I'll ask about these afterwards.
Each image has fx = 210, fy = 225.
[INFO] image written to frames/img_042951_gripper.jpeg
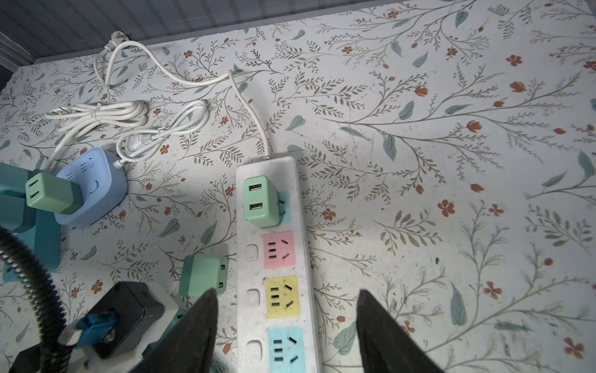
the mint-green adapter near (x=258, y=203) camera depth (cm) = 19.6
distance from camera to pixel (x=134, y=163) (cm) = 34.5
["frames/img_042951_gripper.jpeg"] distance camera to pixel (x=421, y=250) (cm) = 22.3
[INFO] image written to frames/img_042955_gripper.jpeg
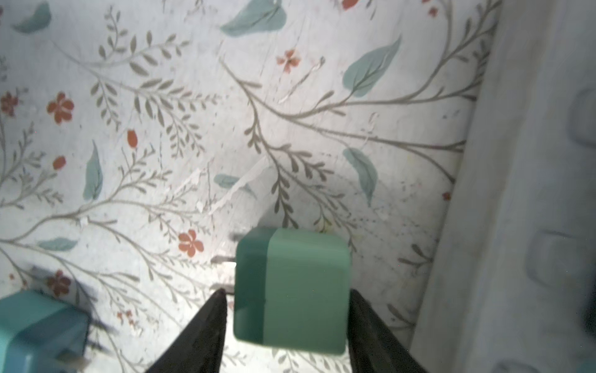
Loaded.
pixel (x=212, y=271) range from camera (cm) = 11.2
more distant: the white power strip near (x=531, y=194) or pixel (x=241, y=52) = pixel (x=241, y=52)
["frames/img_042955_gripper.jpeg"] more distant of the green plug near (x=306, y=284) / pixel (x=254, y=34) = pixel (x=254, y=34)
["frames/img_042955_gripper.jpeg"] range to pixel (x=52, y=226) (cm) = 12.4
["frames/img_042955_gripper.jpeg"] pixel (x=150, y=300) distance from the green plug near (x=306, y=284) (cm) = 9.6
